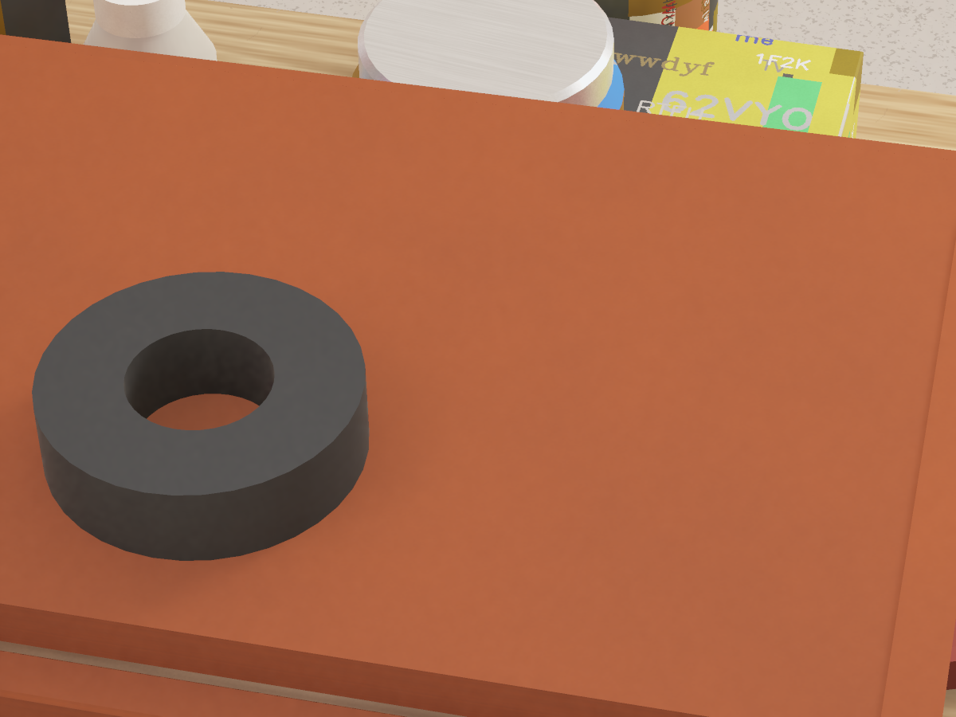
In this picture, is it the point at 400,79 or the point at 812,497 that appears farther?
the point at 400,79

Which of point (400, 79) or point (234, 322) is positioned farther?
point (400, 79)

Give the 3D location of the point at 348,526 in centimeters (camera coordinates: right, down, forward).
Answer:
(-2.7, 3.5, 58.1)

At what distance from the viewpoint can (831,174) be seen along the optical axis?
2.188ft

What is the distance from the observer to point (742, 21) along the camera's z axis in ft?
7.198

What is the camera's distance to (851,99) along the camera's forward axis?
0.917m

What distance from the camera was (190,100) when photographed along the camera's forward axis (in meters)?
0.694

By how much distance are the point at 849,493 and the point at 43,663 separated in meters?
0.172

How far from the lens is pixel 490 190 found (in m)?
0.665

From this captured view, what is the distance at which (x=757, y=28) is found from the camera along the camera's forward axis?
2.186 metres

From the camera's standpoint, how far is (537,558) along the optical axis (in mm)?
573

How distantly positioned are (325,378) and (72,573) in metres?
0.067

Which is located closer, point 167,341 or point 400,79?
point 167,341

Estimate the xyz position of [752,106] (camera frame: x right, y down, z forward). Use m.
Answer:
(0.090, -0.083, 0.912)

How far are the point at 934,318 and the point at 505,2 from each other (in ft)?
0.821

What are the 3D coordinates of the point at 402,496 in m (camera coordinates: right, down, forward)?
(-0.016, 0.029, 0.587)

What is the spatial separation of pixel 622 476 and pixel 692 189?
10.0cm

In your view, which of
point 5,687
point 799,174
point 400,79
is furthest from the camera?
point 400,79

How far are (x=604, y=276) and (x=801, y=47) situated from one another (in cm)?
31.9

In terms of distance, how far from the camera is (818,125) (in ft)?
2.966

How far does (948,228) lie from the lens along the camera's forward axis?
0.651 m

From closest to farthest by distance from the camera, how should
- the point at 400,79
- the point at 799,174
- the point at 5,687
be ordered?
1. the point at 5,687
2. the point at 799,174
3. the point at 400,79

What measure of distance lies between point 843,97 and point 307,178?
297 millimetres
